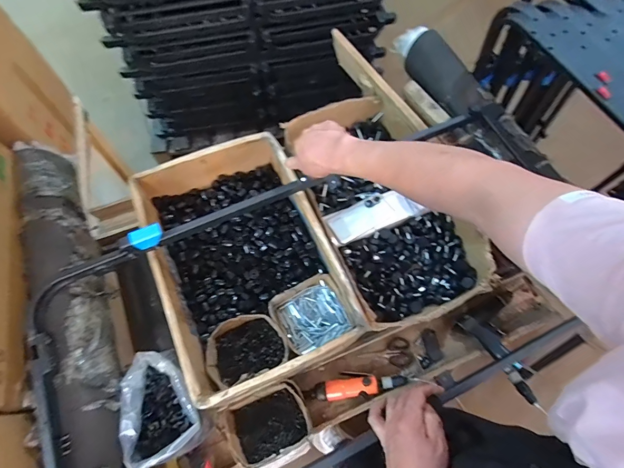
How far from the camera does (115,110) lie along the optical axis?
201.0cm

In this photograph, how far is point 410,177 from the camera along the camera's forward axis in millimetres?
456

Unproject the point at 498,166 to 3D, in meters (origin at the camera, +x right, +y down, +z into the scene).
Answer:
(0.208, -0.075, 0.388)

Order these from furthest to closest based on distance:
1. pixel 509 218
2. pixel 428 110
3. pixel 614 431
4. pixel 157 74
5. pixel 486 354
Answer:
pixel 157 74 > pixel 428 110 > pixel 486 354 > pixel 509 218 > pixel 614 431

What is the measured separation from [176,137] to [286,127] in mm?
1027

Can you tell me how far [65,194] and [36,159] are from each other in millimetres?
144

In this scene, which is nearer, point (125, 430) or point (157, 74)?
point (125, 430)

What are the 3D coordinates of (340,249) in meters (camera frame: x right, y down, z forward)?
(0.069, 0.036, 0.843)

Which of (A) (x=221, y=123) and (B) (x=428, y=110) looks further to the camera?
(A) (x=221, y=123)

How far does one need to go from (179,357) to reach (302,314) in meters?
0.281

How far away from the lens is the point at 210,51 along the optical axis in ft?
4.517

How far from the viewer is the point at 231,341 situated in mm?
784

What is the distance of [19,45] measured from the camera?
2.887 feet

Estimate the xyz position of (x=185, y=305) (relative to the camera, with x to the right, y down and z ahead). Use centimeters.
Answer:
(-28.1, 16.0, 77.3)

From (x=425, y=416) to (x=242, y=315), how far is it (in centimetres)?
43.0

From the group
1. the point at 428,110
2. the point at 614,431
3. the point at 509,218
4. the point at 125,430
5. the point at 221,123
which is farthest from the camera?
the point at 221,123

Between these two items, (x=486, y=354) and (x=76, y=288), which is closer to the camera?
(x=76, y=288)

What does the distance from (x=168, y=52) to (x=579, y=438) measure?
160.0cm

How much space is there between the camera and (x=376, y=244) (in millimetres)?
865

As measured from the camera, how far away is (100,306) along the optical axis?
0.690m

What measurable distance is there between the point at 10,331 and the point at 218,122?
1.282 m

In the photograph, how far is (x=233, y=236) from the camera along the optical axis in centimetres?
88.6

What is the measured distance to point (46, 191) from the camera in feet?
2.490
